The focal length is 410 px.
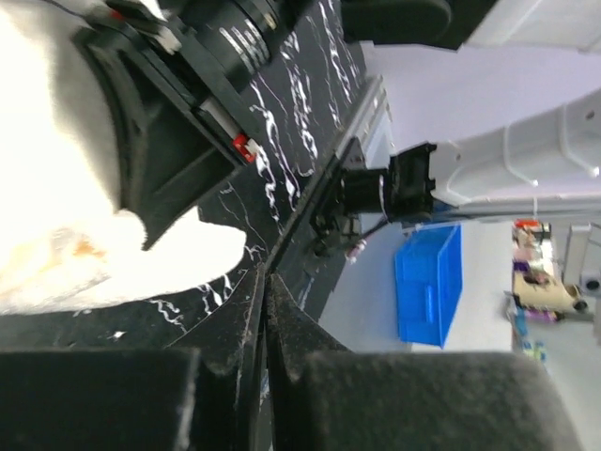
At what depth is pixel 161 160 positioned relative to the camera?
8.69 inches

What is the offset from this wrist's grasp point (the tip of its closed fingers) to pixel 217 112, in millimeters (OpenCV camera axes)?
(-30, -80, 64)

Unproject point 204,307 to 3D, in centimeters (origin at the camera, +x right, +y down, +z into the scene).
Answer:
(-7.8, 6.6, 32.1)

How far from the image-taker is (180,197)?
0.241m

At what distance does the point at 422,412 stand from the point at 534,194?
834 millimetres

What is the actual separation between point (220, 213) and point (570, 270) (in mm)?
852

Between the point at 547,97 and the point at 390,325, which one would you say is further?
the point at 390,325

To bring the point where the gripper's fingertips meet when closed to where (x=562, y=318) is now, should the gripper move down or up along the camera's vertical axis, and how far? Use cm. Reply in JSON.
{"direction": "down", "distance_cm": 57.4}

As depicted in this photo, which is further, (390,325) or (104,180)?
(390,325)

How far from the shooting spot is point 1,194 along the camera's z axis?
17.7cm

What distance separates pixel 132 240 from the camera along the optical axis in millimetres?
229

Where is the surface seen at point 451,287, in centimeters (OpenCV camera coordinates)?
(36.3, 15.2, 101.1)

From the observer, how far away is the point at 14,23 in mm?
182

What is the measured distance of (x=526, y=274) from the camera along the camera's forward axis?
2900mm

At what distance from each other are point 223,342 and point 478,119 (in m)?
0.766

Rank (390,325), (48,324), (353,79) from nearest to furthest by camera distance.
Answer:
1. (48,324)
2. (353,79)
3. (390,325)

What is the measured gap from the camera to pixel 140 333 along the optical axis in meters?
0.263

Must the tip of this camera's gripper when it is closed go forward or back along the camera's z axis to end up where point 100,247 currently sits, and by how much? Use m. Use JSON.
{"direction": "forward", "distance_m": 0.031}

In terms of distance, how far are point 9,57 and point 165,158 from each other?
85 mm

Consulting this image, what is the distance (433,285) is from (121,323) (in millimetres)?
665

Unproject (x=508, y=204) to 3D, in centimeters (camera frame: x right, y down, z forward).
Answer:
(37.8, -3.8, 77.0)

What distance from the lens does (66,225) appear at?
201 millimetres

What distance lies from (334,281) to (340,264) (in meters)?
0.028

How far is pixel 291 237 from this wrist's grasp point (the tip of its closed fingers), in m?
0.302

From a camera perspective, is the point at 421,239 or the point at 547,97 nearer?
the point at 547,97

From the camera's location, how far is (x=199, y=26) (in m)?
0.200

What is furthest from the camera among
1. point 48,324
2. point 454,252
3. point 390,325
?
point 454,252
